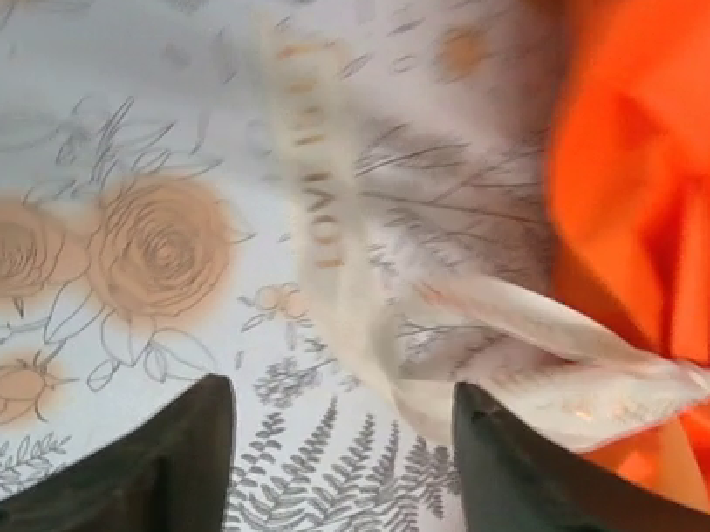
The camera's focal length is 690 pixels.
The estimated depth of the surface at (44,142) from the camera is 0.175 metres.
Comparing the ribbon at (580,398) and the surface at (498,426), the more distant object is the ribbon at (580,398).
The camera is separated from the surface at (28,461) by 0.190 metres.
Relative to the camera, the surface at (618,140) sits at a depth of 0.219 metres.
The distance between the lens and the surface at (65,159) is 0.178 metres.
